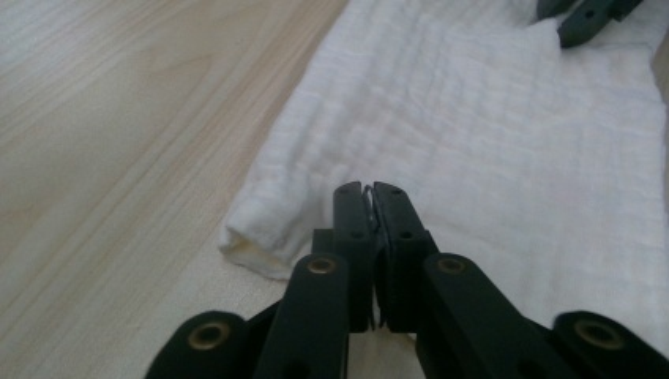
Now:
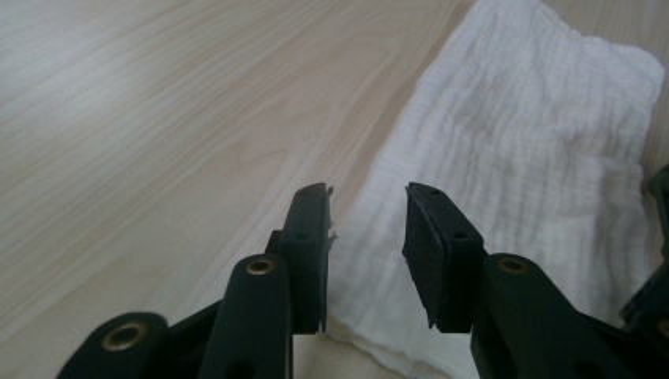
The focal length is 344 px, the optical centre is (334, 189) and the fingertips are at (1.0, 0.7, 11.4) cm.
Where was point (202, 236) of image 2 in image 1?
[110, 150]
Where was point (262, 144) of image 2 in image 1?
[182, 49]
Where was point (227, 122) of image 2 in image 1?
[137, 25]
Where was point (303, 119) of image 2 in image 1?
[236, 18]
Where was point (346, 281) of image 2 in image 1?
[282, 207]
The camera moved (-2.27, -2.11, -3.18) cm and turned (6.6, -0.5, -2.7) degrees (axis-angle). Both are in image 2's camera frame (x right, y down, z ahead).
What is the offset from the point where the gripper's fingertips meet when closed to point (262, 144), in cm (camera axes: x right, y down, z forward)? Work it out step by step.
In image 1: (182, 49)
Lens distortion: small
With the camera's turn undone = (182, 49) rotated by (-6.6, 0.5, 2.7) degrees = (197, 87)
Shift in x = 197 − 262 = -65 px
Pixels from centre = 197 − 334 = -137 px
Depth = (focal length × move right − pixels from centre × move ahead) ÷ shift = (344 × (-2.27) − (-137) × (-3.18)) ÷ (-65) = (-780.88 − 435.66) ÷ (-65) = -1216.54 ÷ (-65) = 18.7 cm
Right of the camera = (x − centre x) × depth ÷ focal length = (262 − 334) × 18.7 ÷ 344 = -3.9 cm
Down from the camera = (y − centre y) × depth ÷ focal length = (144 − 189) × 18.7 ÷ 344 = -2.4 cm
Offset = (right, down, depth) − fingertips = (-3.9, -2.4, 18.7) − (1.0, 0.7, 11.4) = (-4.9, -3.1, 7.3) cm
Between the fingers? no
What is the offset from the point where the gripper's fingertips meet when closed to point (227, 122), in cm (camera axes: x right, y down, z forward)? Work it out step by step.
In image 1: (137, 25)
Lens distortion: small
With the camera's turn undone = (137, 25) rotated by (-6.6, 0.5, 2.7) degrees = (157, 64)
Shift in x = 157 − 227 = -70 px
Pixels from centre = 157 − 334 = -177 px
Depth = (focal length × move right − pixels from centre × move ahead) ÷ shift = (344 × (-2.27) − (-177) × (-3.18)) ÷ (-70) = (-780.88 − 562.86) ÷ (-70) = -1343.74 ÷ (-70) = 19.2 cm
Right of the camera = (x − centre x) × depth ÷ focal length = (227 − 334) × 19.2 ÷ 344 = -6.0 cm
Down from the camera = (y − centre y) × depth ÷ focal length = (122 − 189) × 19.2 ÷ 344 = -3.7 cm
Offset = (right, down, depth) − fingertips = (-6.0, -3.7, 19.2) − (1.0, 0.7, 11.4) = (-7.0, -4.4, 7.8) cm
Between the fingers? no
